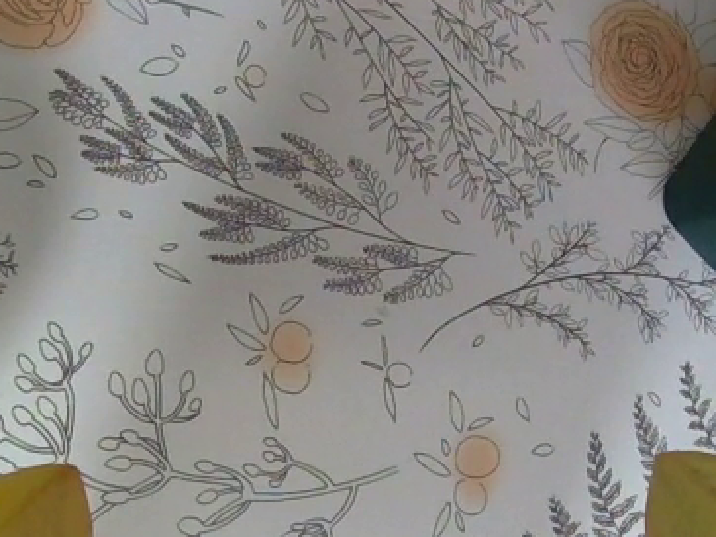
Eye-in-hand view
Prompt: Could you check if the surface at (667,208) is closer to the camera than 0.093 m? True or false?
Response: false

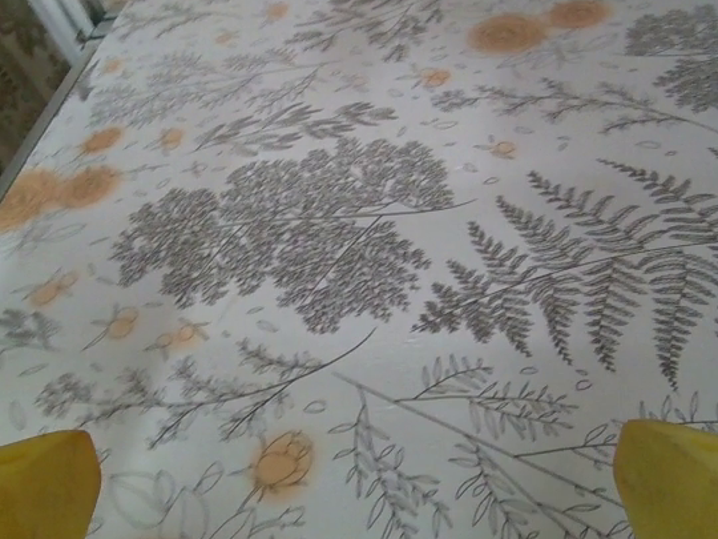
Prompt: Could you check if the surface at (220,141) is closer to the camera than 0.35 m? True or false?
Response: true

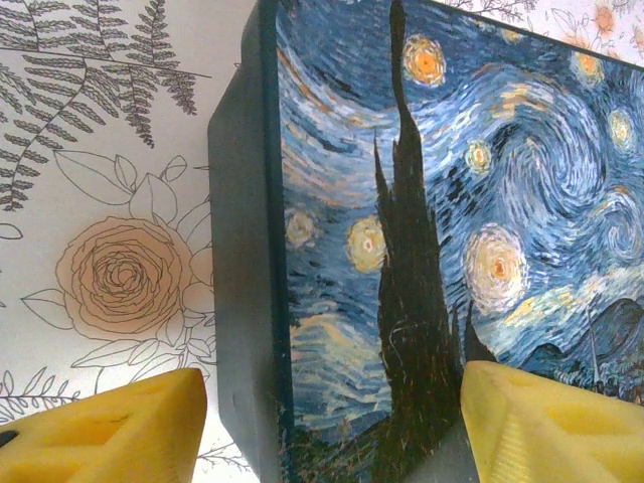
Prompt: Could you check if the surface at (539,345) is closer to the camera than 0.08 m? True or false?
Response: false

